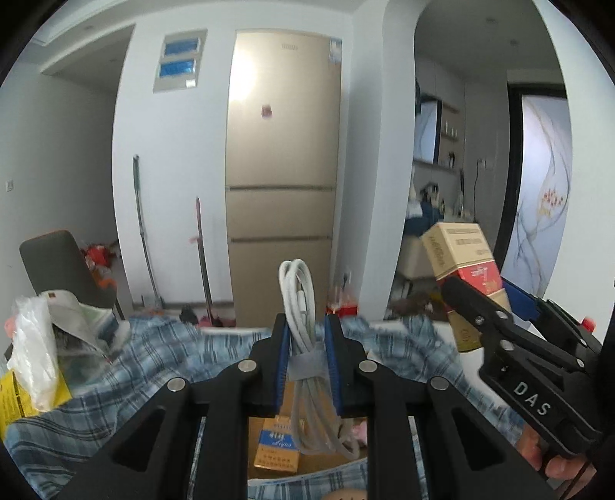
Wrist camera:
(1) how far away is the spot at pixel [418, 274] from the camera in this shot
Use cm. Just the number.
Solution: 153.9
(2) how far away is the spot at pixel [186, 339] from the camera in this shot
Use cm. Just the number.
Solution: 41.5
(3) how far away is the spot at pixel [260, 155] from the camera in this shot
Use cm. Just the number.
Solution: 96.5
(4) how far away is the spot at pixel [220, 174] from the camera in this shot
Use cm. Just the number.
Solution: 139.2
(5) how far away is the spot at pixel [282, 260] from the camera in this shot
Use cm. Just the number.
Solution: 117.8
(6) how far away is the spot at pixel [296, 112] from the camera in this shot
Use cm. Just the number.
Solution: 91.9
